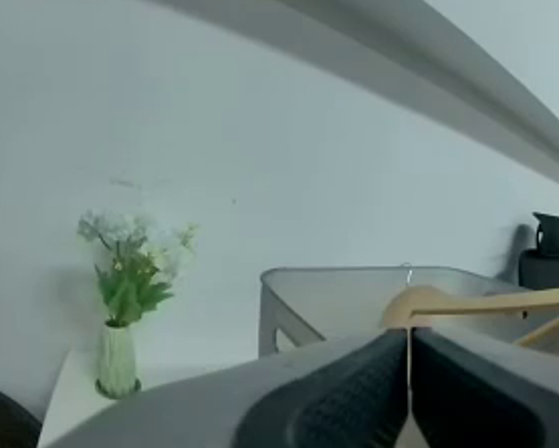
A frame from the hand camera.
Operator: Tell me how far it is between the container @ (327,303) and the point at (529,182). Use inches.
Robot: 45.1in.
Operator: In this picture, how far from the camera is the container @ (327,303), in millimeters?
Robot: 392mm.
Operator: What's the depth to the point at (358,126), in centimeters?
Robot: 63.5cm.
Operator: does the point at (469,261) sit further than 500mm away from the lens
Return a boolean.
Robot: True
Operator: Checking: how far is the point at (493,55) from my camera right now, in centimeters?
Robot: 53.7cm.
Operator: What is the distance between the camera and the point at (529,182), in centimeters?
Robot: 96.3cm.
